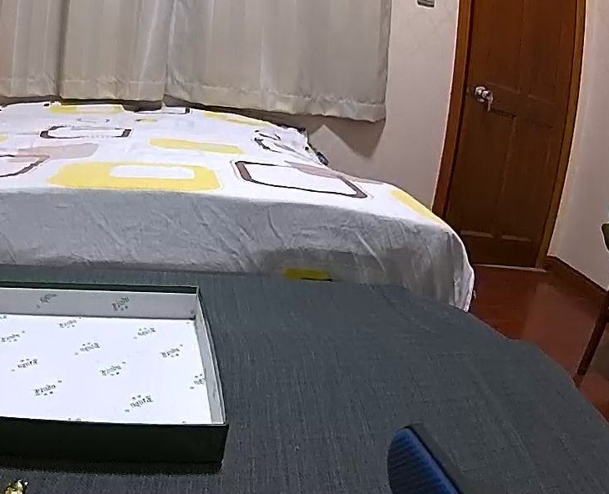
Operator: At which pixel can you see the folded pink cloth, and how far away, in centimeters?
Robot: I can't spot any folded pink cloth.
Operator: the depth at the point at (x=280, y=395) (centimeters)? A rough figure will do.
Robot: About 41 centimetres.
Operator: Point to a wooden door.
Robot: (x=517, y=84)
